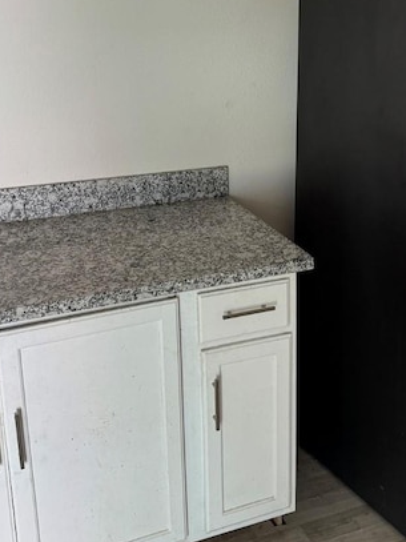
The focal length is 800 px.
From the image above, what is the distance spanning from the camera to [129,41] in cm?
228

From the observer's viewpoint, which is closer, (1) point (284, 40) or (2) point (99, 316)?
(2) point (99, 316)

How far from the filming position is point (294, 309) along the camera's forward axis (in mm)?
2077

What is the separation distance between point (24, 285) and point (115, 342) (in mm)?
246

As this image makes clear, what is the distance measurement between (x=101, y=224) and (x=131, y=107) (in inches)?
14.2

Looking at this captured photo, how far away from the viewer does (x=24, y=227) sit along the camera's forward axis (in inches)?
89.8

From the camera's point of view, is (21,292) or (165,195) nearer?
(21,292)

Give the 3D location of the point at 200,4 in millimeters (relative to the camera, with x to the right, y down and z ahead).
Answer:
(-11, -794, 2321)

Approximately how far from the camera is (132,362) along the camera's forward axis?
1.96m

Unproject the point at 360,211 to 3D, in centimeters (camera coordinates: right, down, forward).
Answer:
(45, -17, 225)

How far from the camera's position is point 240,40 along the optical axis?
2.40 meters

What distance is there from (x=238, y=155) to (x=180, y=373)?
0.81 m

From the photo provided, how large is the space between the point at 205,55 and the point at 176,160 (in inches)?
13.2

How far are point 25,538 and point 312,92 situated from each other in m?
1.45

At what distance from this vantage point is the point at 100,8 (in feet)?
7.28

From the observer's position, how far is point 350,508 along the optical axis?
97.6 inches

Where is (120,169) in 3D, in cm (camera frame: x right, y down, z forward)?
(-25, -30, 240)

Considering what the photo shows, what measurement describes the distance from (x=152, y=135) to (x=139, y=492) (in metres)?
1.01

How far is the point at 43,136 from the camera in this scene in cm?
228

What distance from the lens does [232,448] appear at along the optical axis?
214 centimetres
